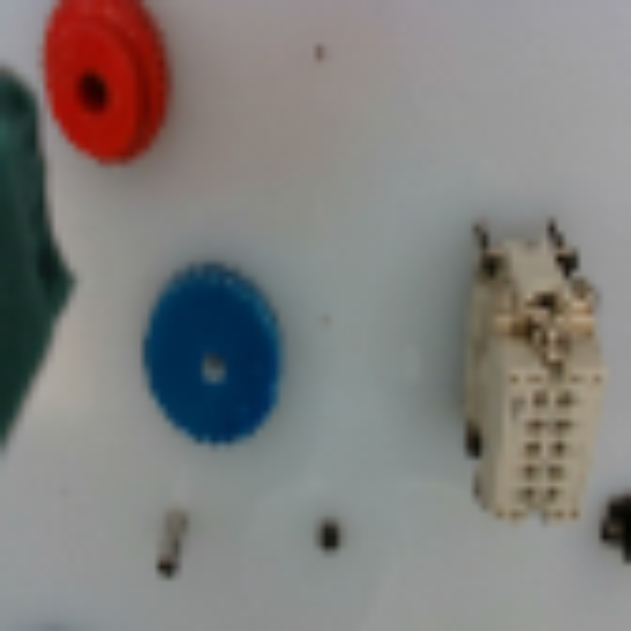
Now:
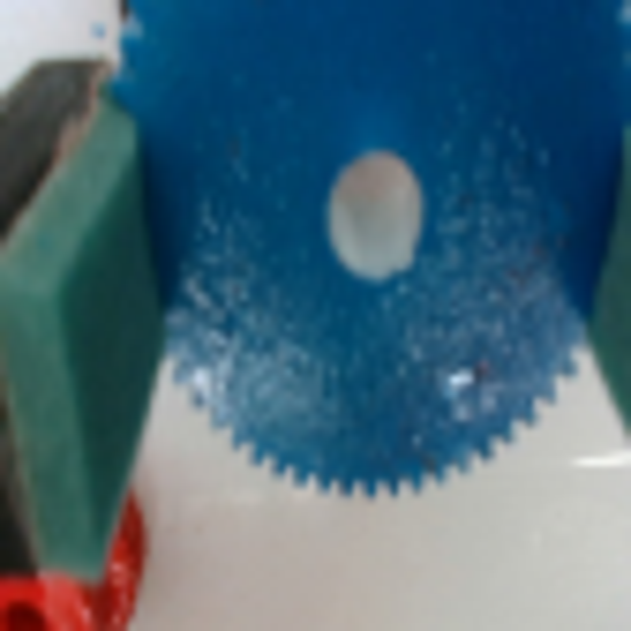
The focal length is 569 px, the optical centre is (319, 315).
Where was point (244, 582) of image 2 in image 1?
out of view
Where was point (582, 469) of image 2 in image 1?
out of view
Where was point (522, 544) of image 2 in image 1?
out of view
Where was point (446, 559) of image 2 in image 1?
out of view
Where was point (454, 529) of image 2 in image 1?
out of view
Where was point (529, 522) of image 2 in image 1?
out of view
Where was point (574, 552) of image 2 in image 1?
out of view
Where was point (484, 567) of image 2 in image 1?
out of view
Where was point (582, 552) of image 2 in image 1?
out of view
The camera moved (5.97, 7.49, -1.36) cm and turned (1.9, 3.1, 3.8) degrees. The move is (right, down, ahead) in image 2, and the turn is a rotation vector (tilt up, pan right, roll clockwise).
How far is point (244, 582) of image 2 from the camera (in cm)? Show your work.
Match in image 1: out of view, so can't triangulate
Depth by eye: about 31.0 cm
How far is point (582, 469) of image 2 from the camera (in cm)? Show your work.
Match in image 1: out of view, so can't triangulate
Depth by eye: about 29.0 cm
